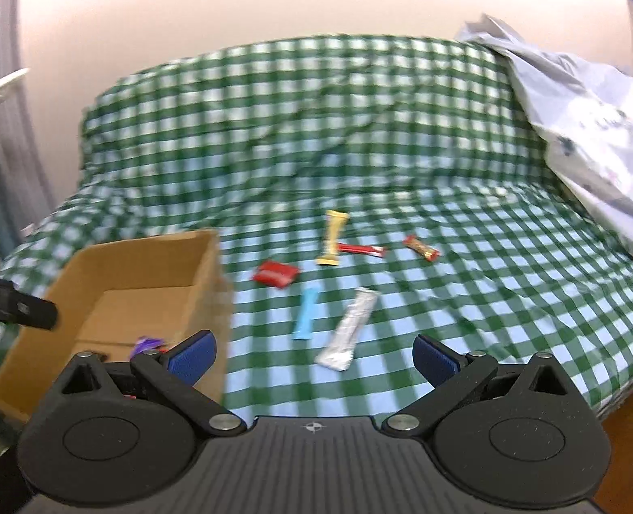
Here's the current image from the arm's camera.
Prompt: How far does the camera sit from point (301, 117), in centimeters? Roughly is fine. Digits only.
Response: 67

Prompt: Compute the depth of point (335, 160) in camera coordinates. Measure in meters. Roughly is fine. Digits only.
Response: 0.70

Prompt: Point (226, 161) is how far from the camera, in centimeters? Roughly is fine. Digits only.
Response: 68

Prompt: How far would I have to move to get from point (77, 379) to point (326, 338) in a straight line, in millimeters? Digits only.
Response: 367

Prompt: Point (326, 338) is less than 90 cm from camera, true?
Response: yes

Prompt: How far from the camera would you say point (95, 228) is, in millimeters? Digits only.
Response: 547

